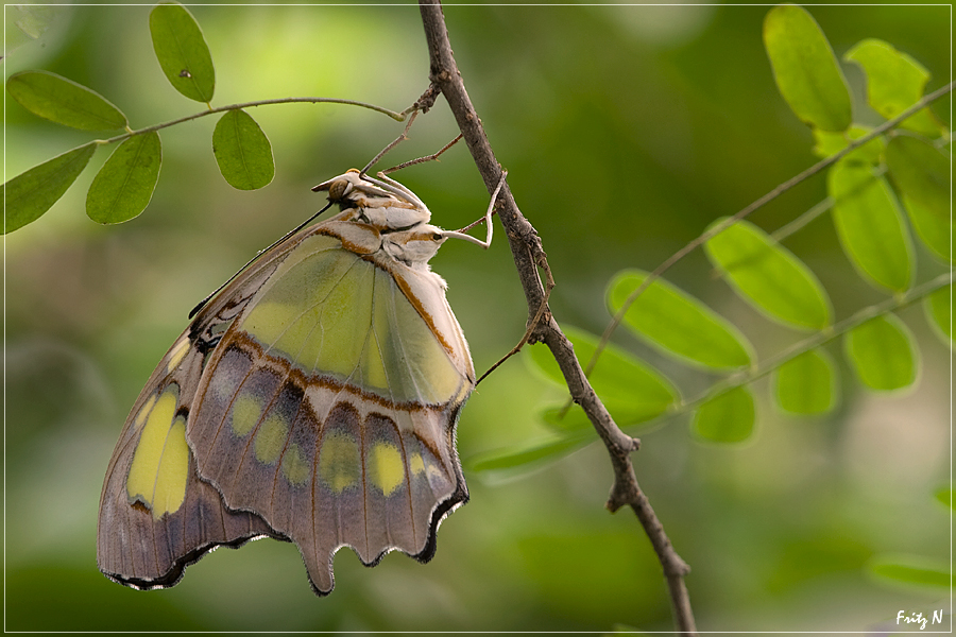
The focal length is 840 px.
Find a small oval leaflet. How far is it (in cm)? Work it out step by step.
Position in the image: (679, 323)
Edges: (610, 283), (749, 363)
Apparent span = sqrt((749 - 610)**2 + (363 - 283)**2) = 160 px
Real span ~ 2.0 cm
Depth = focal length * real span / apparent span = 840 * 2.0 / 160 = 10.5 cm
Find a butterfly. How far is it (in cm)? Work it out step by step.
Position in the image: (301, 405)
Edges: (138, 586), (489, 210)
Apparent span = sqrt((489 - 138)**2 + (586 - 210)**2) = 514 px
Real span ~ 5.4 cm
Depth = focal length * real span / apparent span = 840 * 5.4 / 514 = 8.8 cm
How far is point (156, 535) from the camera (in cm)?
8.6
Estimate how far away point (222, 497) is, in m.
0.09
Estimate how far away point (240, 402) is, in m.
0.09
